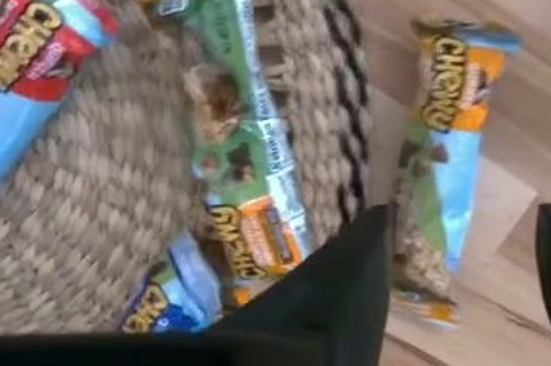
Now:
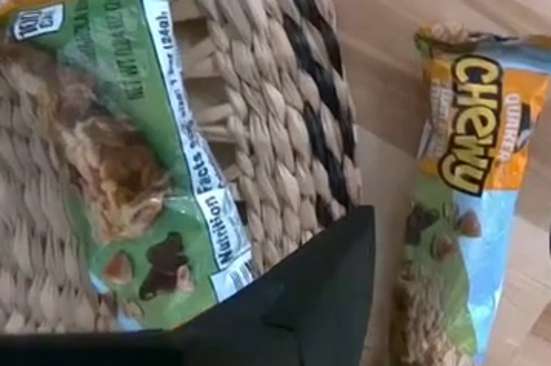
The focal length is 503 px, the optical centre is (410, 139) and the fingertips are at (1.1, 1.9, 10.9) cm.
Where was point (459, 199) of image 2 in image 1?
[434, 135]
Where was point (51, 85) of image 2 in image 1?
[178, 43]
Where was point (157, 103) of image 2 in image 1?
[239, 57]
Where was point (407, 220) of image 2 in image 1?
[400, 151]
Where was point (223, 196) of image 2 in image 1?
[276, 123]
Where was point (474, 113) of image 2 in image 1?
[446, 75]
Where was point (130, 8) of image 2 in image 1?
out of view
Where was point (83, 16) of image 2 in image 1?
[199, 1]
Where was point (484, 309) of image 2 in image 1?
[455, 223]
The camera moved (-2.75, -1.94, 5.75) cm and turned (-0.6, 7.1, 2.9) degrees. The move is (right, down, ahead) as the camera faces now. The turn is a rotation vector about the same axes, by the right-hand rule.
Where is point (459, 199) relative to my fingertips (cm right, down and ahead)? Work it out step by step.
Same point in image 1: (434, 135)
Lens distortion: small
With the camera's turn undone = (434, 135) rotated by (0.6, -7.1, -2.9) degrees = (371, 130)
Parallax in x = 371 - 459 = -88 px
Pixels from centre = 371 - 410 = -39 px
Depth = (focal length * move right - pixels from centre * move ahead) / parallax = (503 * (-2.75) - (-39) * 5.75) / (-88) = (-1383.25 - (-224.25)) / (-88) = -1159 / (-88) = 13.2 cm
Right of the camera = (x - centre x) * depth / focal length = (459 - 410) * 13.2 / 503 = 1.3 cm
Down from the camera = (y - centre y) * depth / focal length = (199 - 139) * 13.2 / 503 = 1.6 cm
From the fingertips = (right, down, depth) - fingertips = (1.3, 1.6, 13.2) - (1.1, 1.9, 10.9) = (0.2, -0.3, 2.3) cm
Between the fingers? no
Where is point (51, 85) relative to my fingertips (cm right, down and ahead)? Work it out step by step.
Same point in image 1: (178, 43)
Lens distortion: small
With the camera's turn undone = (178, 43) rotated by (0.6, -7.1, -2.9) degrees = (92, 45)
Parallax in x = 92 - 51 = 41 px
Pixels from centre = 92 - 410 = -318 px
Depth = (focal length * move right - pixels from centre * move ahead) / parallax = (503 * (-2.75) - (-318) * 5.75) / 41 = (-1383.25 - (-1828.5)) / 41 = 445.25 / 41 = 10.9 cm
Right of the camera = (x - centre x) * depth / focal length = (51 - 410) * 10.9 / 503 = -7.8 cm
Down from the camera = (y - centre y) * depth / focal length = (85 - 139) * 10.9 / 503 = -1.2 cm
From the fingertips = (right, down, depth) - fingertips = (-7.8, -1.2, 10.9) - (1.1, 1.9, 10.9) = (-8.9, -3.1, 0.0) cm
Between the fingers? no
